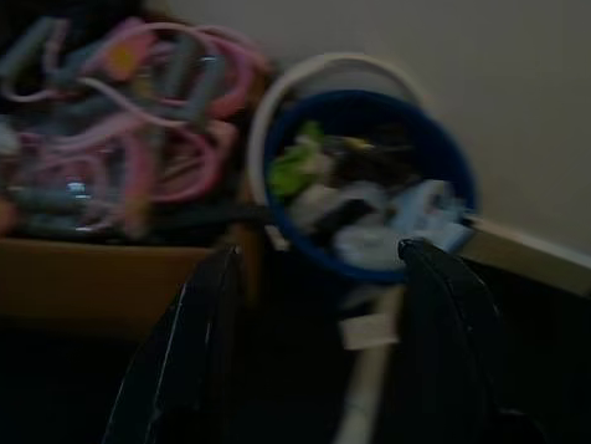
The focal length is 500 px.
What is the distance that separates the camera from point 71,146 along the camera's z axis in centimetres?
62.2

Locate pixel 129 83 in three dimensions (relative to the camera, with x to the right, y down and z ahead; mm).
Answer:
(-212, -176, 635)

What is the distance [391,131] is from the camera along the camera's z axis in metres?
0.773

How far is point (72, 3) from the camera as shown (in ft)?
2.314

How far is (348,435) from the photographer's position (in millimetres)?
796

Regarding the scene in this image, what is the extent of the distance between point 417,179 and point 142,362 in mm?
733

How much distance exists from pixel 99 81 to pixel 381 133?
408 millimetres

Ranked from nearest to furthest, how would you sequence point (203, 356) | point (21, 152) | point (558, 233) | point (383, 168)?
point (203, 356) → point (21, 152) → point (383, 168) → point (558, 233)

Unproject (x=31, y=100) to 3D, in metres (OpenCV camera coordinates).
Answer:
(-0.341, -0.157, 0.640)

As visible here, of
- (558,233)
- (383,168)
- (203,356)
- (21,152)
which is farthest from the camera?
(558,233)

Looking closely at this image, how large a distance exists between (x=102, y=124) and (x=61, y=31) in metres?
0.166

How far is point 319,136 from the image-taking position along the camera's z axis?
735mm

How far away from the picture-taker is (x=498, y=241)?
0.937 m

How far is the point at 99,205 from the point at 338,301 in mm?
425

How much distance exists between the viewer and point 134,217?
0.585m

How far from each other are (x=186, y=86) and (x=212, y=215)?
0.639 ft

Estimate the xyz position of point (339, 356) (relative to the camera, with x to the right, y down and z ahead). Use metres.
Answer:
(0.073, 0.222, 0.865)

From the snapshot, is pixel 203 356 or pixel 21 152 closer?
pixel 203 356

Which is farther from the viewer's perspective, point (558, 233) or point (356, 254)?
point (558, 233)

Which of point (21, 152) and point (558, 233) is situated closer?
point (21, 152)

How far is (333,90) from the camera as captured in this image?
781mm

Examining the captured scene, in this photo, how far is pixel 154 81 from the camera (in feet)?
2.174

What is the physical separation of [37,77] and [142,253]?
30.7 cm
